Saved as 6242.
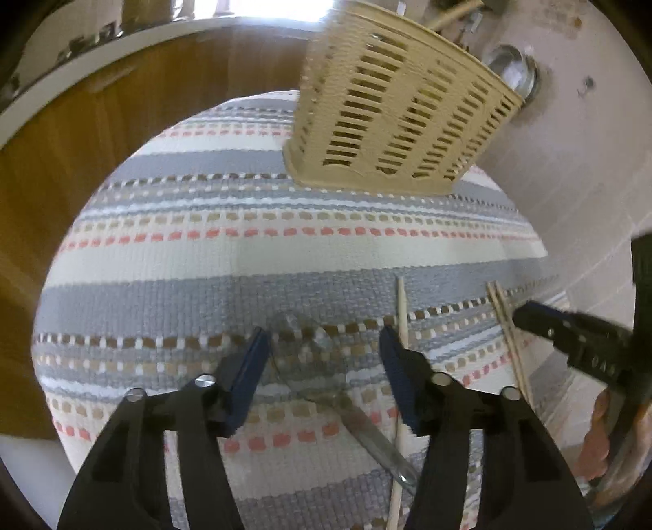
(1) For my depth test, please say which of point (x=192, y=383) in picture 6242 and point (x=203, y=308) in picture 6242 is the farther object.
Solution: point (x=203, y=308) in picture 6242
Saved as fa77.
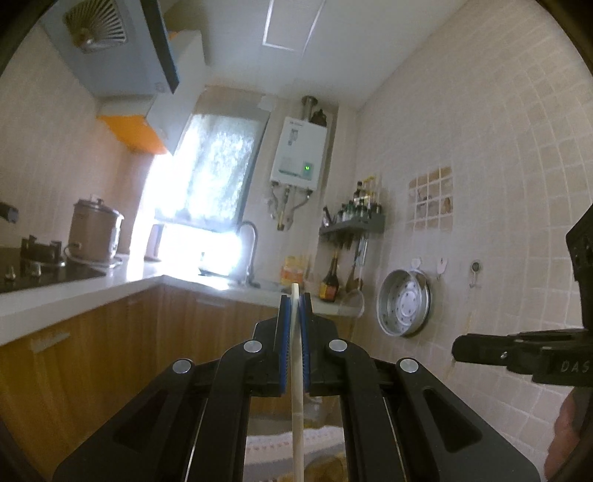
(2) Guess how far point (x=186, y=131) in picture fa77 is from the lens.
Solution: approximately 153.0 cm
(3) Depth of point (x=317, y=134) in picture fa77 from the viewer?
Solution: approximately 164.3 cm
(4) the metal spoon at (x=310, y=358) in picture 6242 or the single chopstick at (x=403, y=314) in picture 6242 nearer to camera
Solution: the metal spoon
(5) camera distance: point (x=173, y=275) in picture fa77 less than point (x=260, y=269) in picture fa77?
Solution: yes
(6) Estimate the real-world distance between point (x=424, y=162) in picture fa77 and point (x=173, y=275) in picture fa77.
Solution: approximately 129.4 cm
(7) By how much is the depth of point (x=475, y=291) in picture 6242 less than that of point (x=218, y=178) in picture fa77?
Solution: 139.3 cm
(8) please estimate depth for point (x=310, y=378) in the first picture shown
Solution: approximately 12.3 cm
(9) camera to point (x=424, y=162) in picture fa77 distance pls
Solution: approximately 84.9 cm
